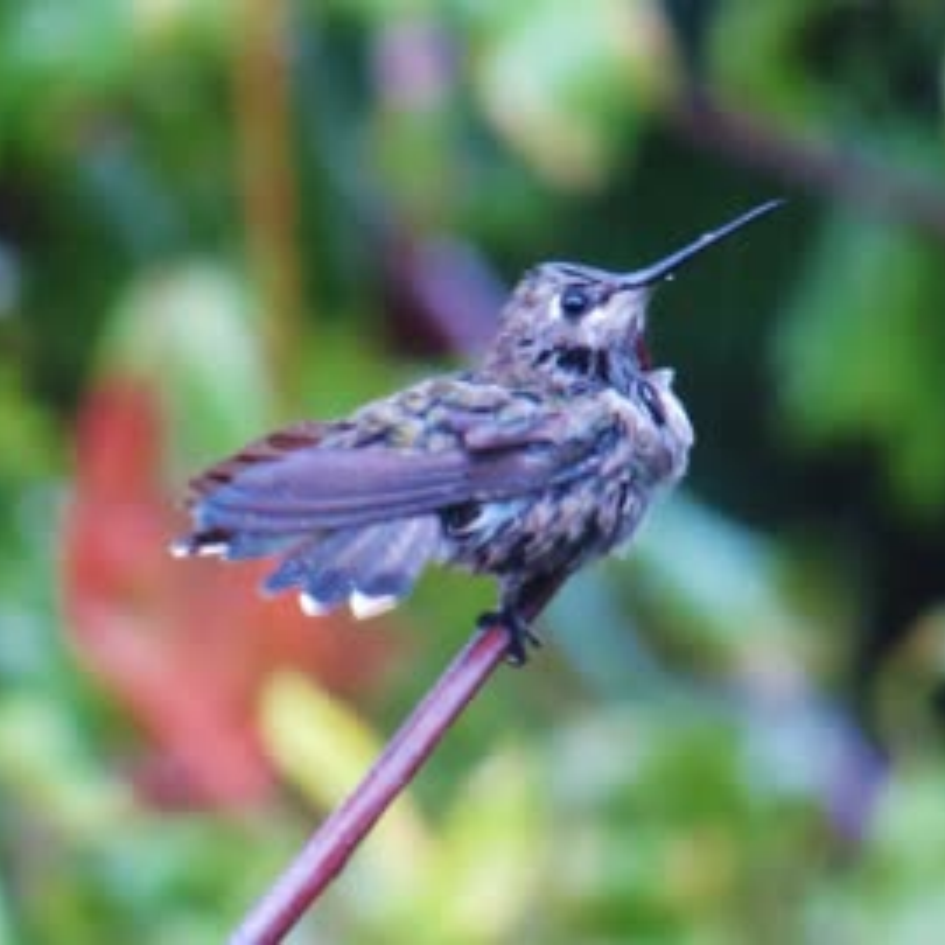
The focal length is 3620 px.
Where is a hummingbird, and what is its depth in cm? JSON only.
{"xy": [474, 460], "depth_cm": 39.1}
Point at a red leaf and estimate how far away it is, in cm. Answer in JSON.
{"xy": [180, 617], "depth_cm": 54.3}
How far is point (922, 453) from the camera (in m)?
0.604
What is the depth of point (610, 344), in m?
0.408
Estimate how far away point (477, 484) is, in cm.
38.9
